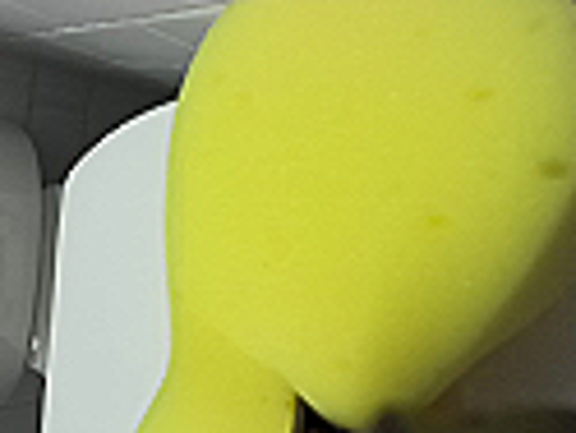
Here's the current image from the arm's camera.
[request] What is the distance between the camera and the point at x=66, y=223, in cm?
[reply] I'd say 32.6 cm.
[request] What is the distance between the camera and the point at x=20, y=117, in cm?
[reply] I'd say 53.2 cm.
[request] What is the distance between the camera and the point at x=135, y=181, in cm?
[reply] I'd say 26.7 cm.
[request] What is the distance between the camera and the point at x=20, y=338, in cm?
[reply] I'd say 43.1 cm.
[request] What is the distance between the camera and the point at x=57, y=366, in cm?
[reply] I'd say 32.8 cm.
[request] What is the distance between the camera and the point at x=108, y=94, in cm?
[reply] I'd say 60.9 cm.
